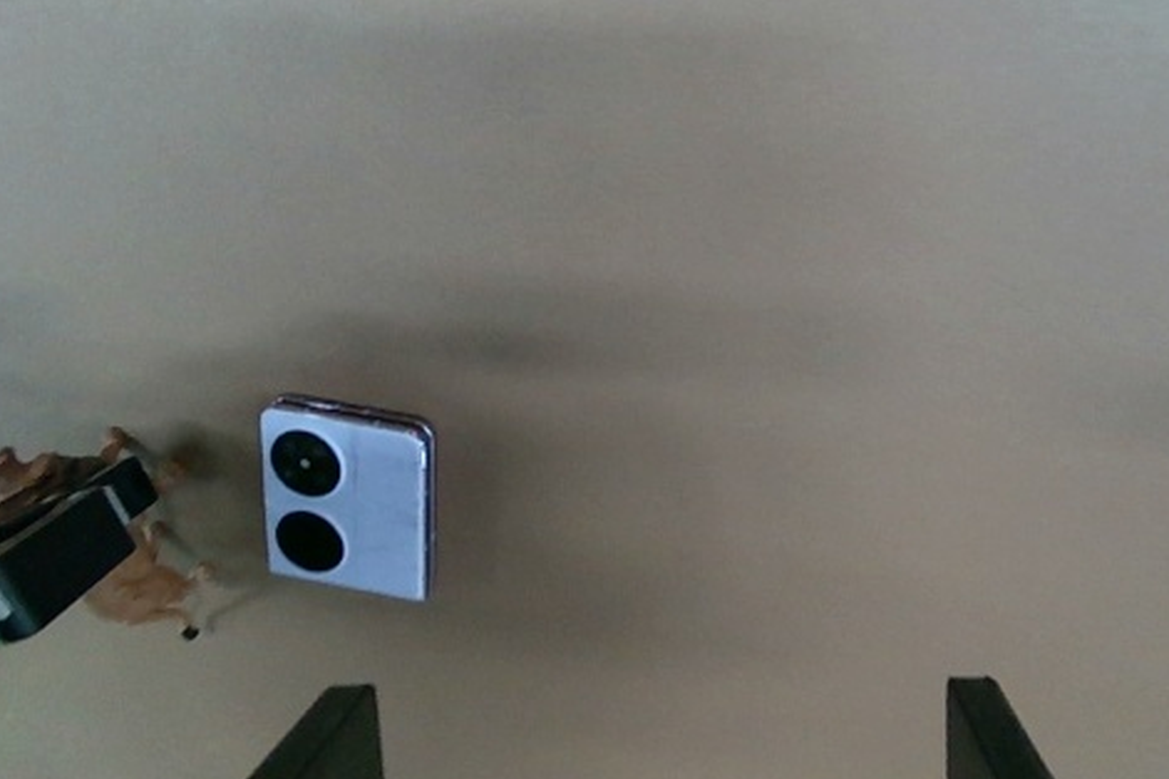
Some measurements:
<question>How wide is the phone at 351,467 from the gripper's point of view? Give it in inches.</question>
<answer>about 3.0 inches</answer>
